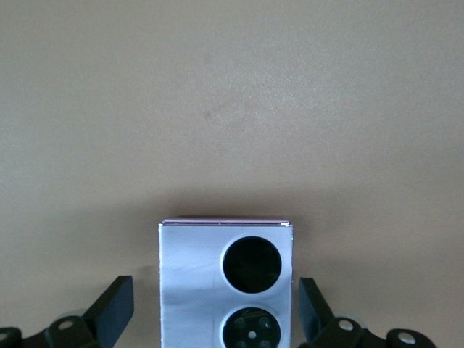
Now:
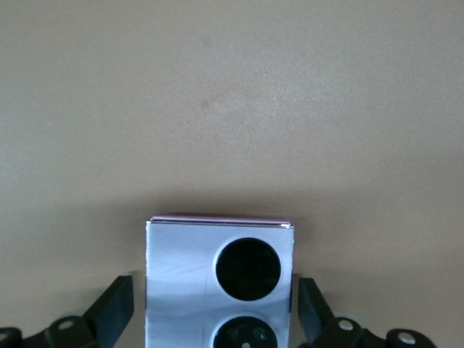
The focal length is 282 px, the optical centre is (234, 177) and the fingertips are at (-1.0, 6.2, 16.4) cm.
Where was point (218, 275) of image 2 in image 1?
[225, 271]
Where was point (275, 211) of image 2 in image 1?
[275, 211]
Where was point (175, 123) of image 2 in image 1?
[181, 134]
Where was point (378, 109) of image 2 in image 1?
[367, 114]
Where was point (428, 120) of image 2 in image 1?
[413, 123]
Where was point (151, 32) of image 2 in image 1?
[157, 52]
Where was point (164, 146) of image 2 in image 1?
[172, 155]
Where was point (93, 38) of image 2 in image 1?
[104, 59]
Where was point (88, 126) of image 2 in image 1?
[102, 139]
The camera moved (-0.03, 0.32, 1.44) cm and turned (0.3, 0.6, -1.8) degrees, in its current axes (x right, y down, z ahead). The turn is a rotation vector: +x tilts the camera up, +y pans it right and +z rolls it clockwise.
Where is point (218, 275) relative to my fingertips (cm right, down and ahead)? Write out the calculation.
Match in image 1: (225, 271)
Lens distortion: small
Without the rotation = (225, 271) rotated by (-0.3, -0.6, 1.8) degrees = (219, 272)
Disparity in y = 272 - 275 = -3 px, too small to triangulate
Depth ~ 13.8 cm
Right of the camera = (x - centre x) * depth / focal length = (218 - 234) * 13.8 / 282 = -0.8 cm
Down from the camera = (y - centre y) * depth / focal length = (275 - 177) * 13.8 / 282 = 4.8 cm
Offset = (right, down, depth) - fingertips = (-0.8, 4.8, 13.8) - (-1.0, 6.2, 16.4) = (0.2, -1.4, -2.6) cm
Would the fingertips close on that exact spot? maybe
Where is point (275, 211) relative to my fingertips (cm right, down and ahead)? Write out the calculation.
Match in image 1: (275, 211)
Lens distortion: small
Without the rotation = (275, 211) rotated by (-0.3, -0.6, 1.8) degrees = (271, 214)
Disparity in x = 271 - 275 = -4 px, too small to triangulate
Depth ~ 15.4 cm
Right of the camera = (x - centre x) * depth / focal length = (275 - 234) * 15.4 / 282 = 2.2 cm
Down from the camera = (y - centre y) * depth / focal length = (211 - 177) * 15.4 / 282 = 1.9 cm
Offset = (right, down, depth) - fingertips = (2.2, 1.9, 15.4) - (-1.0, 6.2, 16.4) = (3.2, -4.3, -1.0) cm
Would the fingertips close on that exact spot? no
